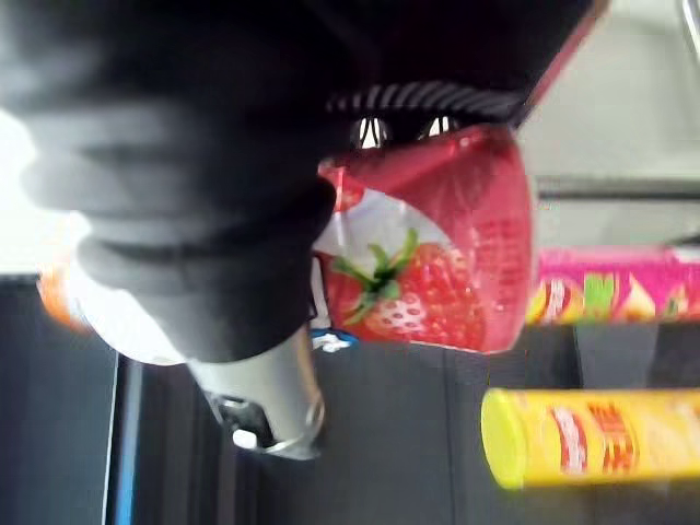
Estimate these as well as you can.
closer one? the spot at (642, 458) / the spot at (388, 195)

spot at (388, 195)

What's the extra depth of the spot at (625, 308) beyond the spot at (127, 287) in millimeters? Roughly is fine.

212

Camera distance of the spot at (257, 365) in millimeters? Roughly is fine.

78

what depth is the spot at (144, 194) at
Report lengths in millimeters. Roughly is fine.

53

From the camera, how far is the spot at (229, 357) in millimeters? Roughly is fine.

76

